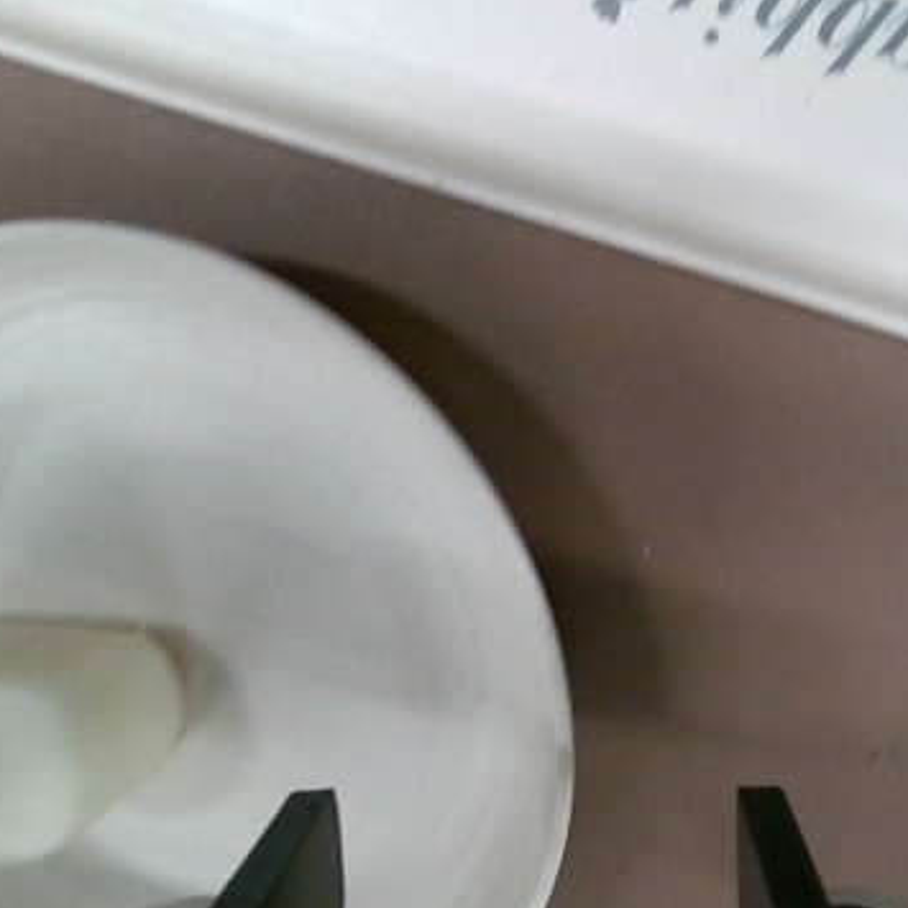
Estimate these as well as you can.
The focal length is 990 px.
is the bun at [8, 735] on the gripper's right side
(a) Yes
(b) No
(b)
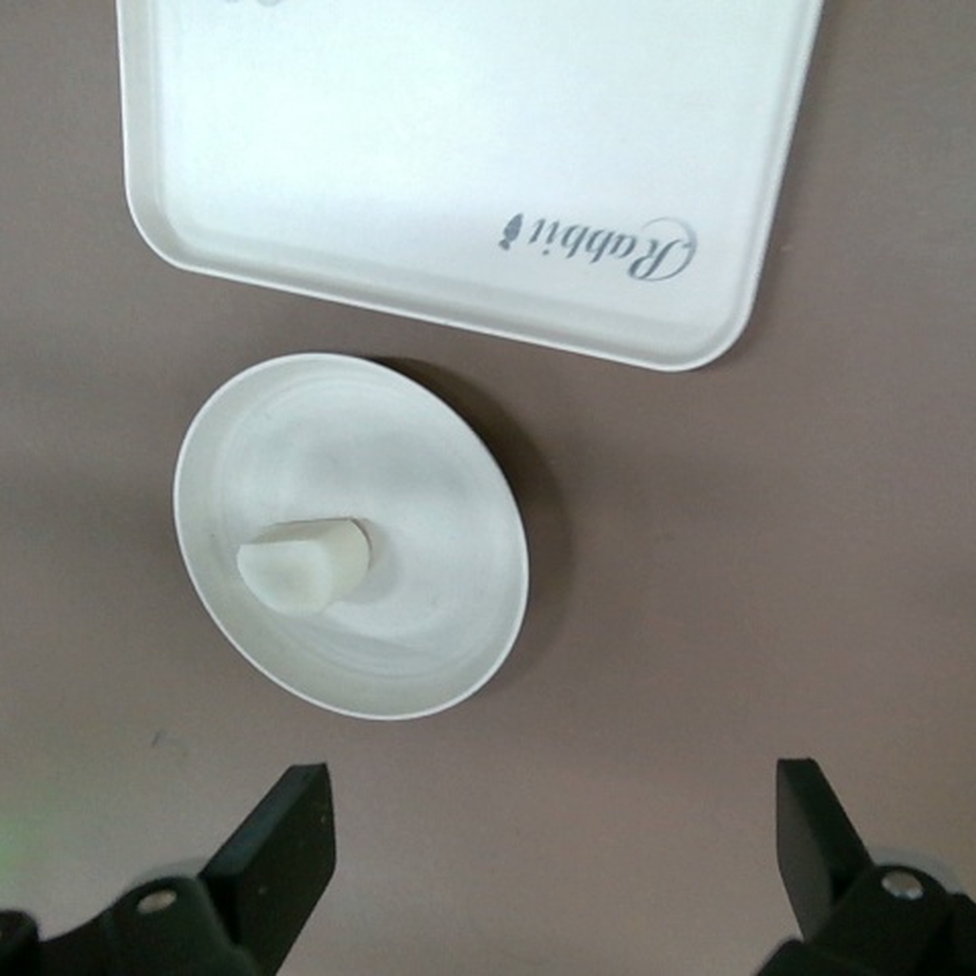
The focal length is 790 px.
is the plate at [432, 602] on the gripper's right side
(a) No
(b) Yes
(a)
